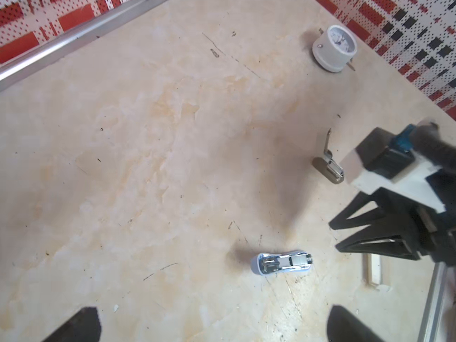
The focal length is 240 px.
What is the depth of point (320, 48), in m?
0.52
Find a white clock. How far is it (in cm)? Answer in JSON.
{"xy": [334, 48], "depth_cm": 49.8}
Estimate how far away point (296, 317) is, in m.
0.34
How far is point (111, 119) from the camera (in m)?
0.37
